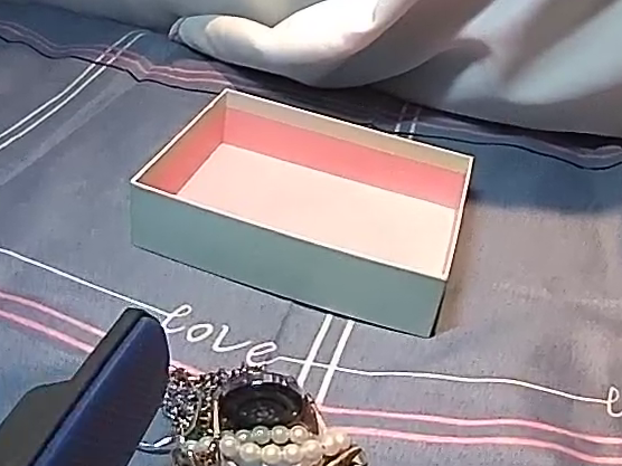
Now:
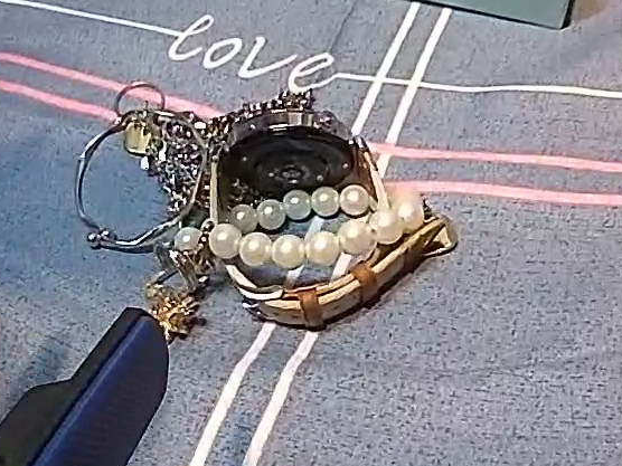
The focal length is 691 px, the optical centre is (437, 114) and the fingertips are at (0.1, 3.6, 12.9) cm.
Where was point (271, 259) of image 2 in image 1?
[259, 459]
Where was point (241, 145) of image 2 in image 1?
[232, 392]
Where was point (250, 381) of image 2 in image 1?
out of view
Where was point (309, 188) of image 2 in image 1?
[269, 425]
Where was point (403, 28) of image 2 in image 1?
[322, 331]
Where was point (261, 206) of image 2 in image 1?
[239, 432]
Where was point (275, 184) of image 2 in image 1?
[247, 421]
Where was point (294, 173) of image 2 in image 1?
[262, 414]
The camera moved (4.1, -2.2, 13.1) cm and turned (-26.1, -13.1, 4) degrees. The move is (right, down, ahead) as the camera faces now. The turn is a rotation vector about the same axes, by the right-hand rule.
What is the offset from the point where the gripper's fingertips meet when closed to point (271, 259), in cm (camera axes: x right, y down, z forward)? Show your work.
Match in image 1: (259, 459)
Lens distortion: too large to triangulate
Depth by eye ≈ 17.8 cm
Right of the camera ≈ -4.4 cm
Down from the camera ≈ 3.9 cm
Offset = (right, down, depth) − fingertips = (-4.4, 3.9, 17.8) − (0.1, 3.6, 12.9) = (-4.5, 0.3, 4.9) cm
Would the fingertips close on that exact spot? no
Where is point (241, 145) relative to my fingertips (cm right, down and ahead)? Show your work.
Match in image 1: (232, 392)
Lens distortion: too large to triangulate
Depth by eye ≈ 20.1 cm
Right of the camera ≈ -5.9 cm
Down from the camera ≈ 0.9 cm
Offset = (right, down, depth) − fingertips = (-5.9, 0.9, 20.1) − (0.1, 3.6, 12.9) = (-6.0, -2.7, 7.2) cm
Would the fingertips close on that exact spot? no
